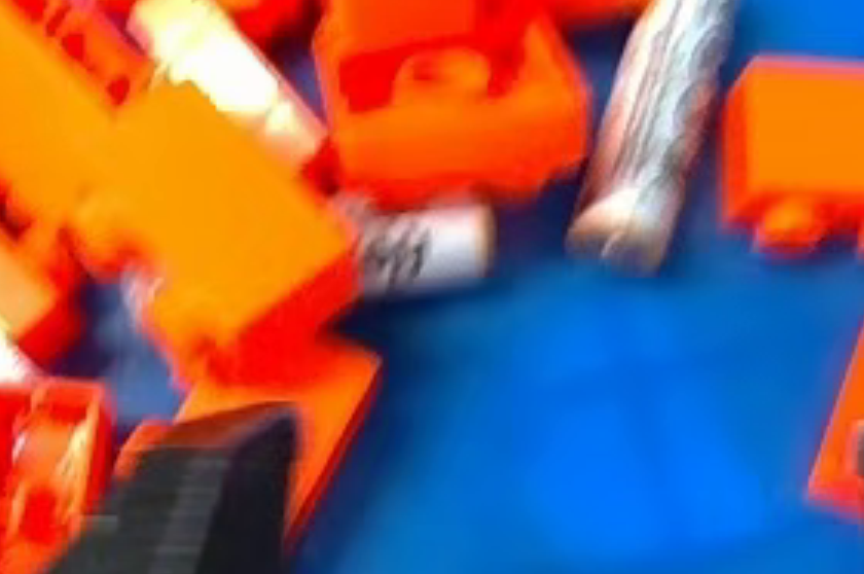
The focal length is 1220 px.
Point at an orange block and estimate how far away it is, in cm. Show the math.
Pixel: (837, 146)
Edge pixels: (842, 233), (853, 64)
Size in pixels = √((853 − 842)² + (233 − 64)²) = 169 px
Actual size ≈ 2.3 cm
Distance from the camera = focal length × actual size ÷ size in pixels = 1220 × 2.3 ÷ 169 = 16.6 cm
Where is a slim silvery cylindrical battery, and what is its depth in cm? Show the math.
Pixel: (668, 84)
Edge pixels: (614, 80), (708, 110)
Size in pixels = √((708 − 614)² + (110 − 80)²) = 99 px
Actual size ≈ 1.3 cm
Distance from the camera = focal length × actual size ÷ size in pixels = 1220 × 1.3 ÷ 99 = 16.0 cm
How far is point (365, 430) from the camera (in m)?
0.156
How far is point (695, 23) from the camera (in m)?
0.163
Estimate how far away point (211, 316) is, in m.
0.131
